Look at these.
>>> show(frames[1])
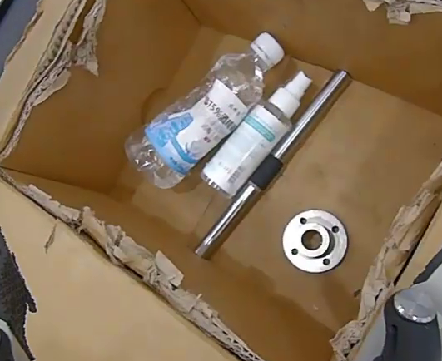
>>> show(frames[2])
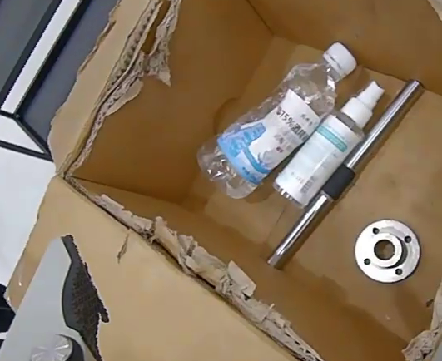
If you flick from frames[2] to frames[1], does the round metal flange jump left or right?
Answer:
Left.
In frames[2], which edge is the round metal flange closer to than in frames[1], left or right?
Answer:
Right.
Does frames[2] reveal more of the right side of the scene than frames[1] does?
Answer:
No.
